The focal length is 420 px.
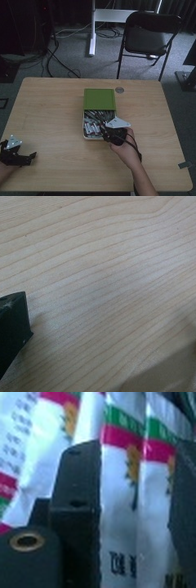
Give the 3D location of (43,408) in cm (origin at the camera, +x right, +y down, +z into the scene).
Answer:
(-1.8, -2.7, 13.5)

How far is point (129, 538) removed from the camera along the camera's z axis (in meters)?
0.13

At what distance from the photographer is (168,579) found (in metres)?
0.12

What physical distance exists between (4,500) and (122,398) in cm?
5.1

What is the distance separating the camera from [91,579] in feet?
0.26

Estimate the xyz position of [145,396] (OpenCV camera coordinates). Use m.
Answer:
(0.016, -0.033, 0.143)

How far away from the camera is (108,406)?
0.14m

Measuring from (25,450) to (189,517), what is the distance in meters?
0.06

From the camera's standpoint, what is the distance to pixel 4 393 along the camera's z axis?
0.13 meters

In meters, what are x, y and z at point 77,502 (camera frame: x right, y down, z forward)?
(-0.004, 0.002, 0.077)

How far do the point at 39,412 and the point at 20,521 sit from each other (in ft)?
0.12

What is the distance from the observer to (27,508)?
4.98 inches

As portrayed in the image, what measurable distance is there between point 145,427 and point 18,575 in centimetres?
7.7

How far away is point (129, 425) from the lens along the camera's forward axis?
0.14 meters

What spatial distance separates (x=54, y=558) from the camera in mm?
68

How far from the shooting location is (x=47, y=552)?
70mm
